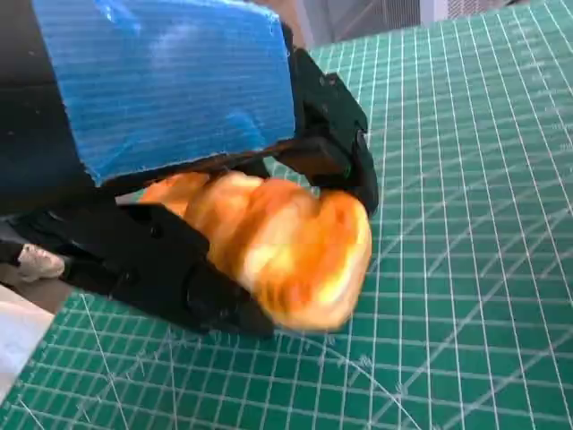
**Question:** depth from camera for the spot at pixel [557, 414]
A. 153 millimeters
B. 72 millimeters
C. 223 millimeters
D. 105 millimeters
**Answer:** D

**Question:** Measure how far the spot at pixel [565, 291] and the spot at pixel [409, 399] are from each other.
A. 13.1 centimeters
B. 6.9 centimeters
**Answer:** B

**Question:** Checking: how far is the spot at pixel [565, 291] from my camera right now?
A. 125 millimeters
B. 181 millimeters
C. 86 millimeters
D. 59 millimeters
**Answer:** A

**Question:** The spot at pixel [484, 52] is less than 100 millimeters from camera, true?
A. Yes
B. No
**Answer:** B

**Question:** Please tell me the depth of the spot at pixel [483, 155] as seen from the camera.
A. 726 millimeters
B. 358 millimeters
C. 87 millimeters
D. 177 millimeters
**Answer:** D

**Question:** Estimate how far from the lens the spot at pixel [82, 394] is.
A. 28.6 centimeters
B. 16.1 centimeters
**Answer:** B

